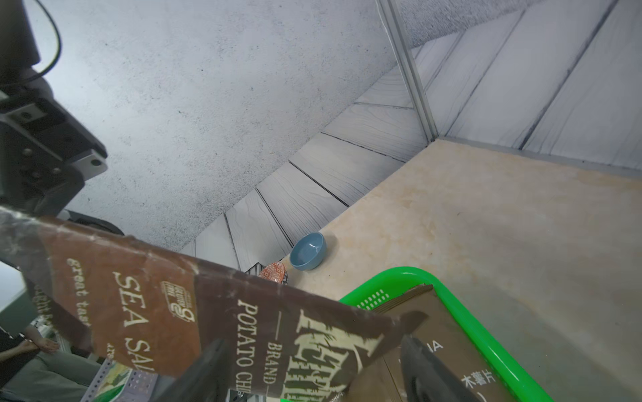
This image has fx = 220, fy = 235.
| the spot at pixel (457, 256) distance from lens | 403 millimetres. |
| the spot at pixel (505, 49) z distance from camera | 420 millimetres. |
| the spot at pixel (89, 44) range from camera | 484 millimetres. |
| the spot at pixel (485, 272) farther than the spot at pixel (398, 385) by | 130 millimetres. |
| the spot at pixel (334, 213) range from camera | 772 millimetres. |
